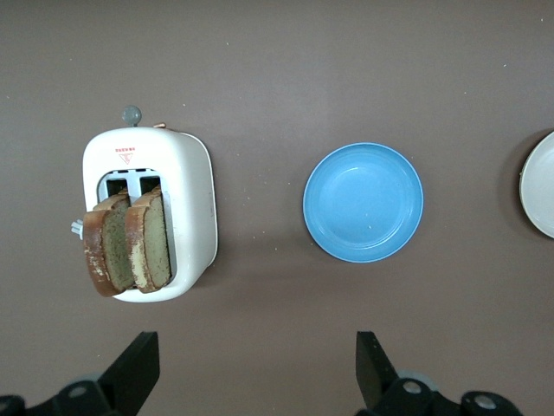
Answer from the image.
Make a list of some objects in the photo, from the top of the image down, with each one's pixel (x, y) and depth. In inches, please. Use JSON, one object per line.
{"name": "white toaster", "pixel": [139, 159], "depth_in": 15.8}
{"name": "blue plate", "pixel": [363, 203], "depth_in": 22.2}
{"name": "bread slice", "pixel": [104, 233], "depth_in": 13.8}
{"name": "bread slice", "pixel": [147, 249], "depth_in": 14.1}

